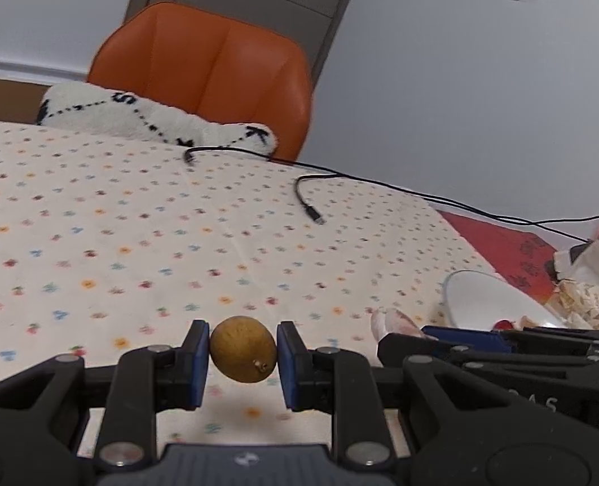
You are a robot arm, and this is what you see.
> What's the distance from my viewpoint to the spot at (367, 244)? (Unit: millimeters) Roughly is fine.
about 436 mm
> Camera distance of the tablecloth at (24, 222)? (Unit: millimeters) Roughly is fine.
about 247 mm
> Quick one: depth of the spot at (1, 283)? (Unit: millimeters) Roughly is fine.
about 196 mm
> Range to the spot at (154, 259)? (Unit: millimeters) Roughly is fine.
about 278 mm
